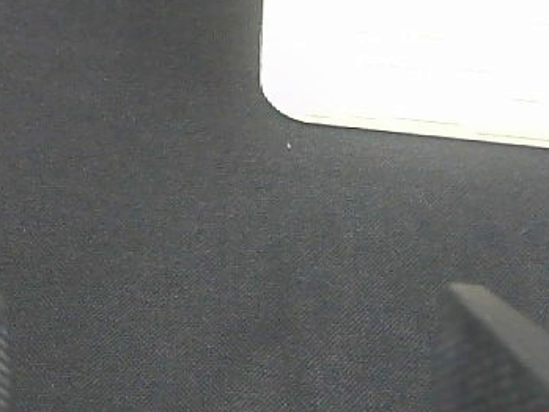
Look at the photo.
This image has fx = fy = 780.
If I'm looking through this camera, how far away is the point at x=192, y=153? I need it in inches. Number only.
17.5
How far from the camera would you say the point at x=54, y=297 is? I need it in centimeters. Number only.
38.3
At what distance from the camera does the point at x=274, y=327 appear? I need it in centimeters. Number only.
38.7
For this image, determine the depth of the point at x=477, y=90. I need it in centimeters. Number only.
42.3
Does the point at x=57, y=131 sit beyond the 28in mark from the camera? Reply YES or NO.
NO.
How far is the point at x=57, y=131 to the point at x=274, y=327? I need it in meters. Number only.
0.170
